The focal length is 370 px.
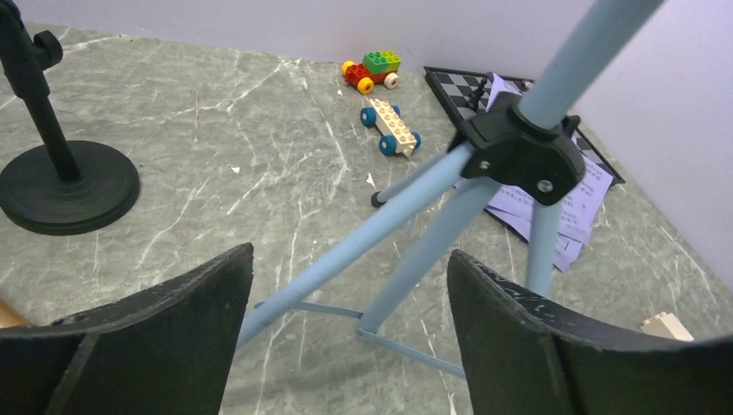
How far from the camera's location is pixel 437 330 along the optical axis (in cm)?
40.9

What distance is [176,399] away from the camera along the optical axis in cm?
9.0

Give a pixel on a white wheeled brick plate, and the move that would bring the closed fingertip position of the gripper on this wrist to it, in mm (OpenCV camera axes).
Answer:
[393, 129], offset (48, -139, 413)

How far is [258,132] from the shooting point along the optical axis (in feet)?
1.678

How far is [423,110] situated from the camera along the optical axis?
676mm

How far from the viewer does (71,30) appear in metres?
0.521

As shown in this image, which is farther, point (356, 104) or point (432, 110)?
point (432, 110)

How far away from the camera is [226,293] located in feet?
0.397

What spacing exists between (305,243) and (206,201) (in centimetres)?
12.1

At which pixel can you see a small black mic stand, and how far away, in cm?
(65,181), 36.0 cm

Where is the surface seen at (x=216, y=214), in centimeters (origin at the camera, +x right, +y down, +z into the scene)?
(-16.5, 0.5, 41.3)

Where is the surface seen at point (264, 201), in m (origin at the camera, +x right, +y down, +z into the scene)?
(-0.120, -0.011, 0.444)

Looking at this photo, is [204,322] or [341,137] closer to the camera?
[204,322]

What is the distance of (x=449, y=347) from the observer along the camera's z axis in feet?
1.314

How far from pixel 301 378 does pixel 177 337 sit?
0.275 metres

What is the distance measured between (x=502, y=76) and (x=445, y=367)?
674mm

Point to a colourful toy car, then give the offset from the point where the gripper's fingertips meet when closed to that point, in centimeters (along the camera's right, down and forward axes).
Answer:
(372, 71), offset (1.7, -25.7, 49.3)

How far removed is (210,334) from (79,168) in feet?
1.212

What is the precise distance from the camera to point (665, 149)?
741 mm
